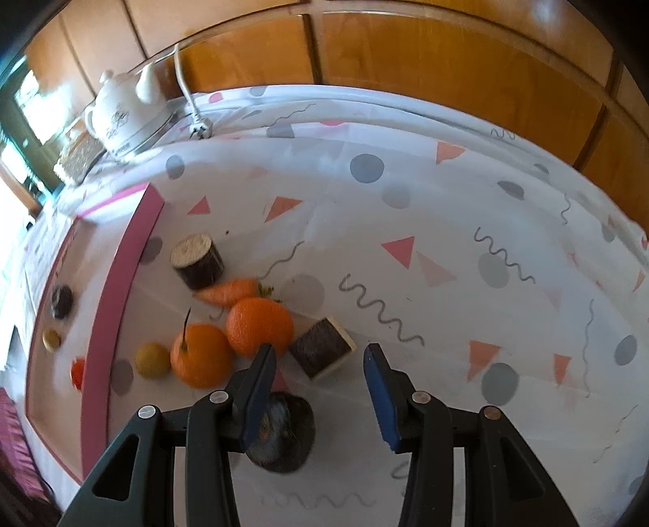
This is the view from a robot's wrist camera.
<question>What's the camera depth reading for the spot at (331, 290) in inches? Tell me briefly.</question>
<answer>The depth is 6.6 in.</answer>
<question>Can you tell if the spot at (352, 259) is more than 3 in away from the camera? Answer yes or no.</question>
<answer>Yes</answer>
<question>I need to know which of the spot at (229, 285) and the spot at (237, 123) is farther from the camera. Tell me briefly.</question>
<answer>The spot at (237, 123), I'd say.</answer>
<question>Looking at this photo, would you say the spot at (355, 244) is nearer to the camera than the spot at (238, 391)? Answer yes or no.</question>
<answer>No</answer>
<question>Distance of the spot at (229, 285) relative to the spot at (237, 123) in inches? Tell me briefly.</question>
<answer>It comes to 10.5 in.</answer>
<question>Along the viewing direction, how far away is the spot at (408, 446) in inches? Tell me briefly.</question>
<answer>Somewhere near 2.4 in.</answer>
